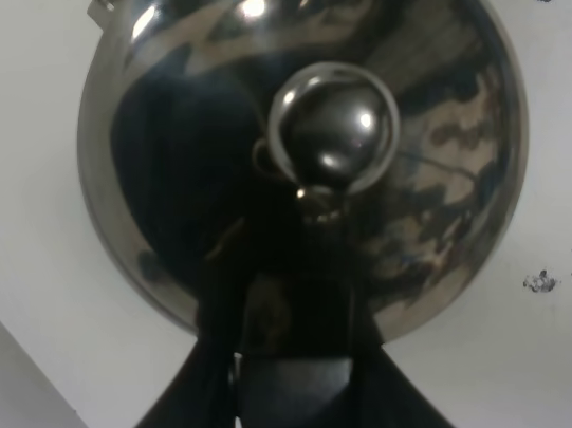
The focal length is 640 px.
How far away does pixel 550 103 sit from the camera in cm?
19.2

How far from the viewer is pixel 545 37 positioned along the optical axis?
18.4cm

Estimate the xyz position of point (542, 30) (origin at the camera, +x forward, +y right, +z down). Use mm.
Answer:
(183, 72, -52)

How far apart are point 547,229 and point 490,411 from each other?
86 millimetres

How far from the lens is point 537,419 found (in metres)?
0.250

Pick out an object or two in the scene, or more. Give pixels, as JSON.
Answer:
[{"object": "stainless steel teapot", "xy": [298, 125]}]

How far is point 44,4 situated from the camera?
0.842ft

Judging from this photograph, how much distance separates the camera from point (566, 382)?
23.5 cm

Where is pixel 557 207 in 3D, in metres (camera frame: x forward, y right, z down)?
(0.206, 0.085, -0.002)

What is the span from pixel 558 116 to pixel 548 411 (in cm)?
11.6

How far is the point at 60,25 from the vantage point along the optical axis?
259mm

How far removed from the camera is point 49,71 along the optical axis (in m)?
0.275

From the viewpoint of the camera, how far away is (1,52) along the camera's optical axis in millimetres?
282
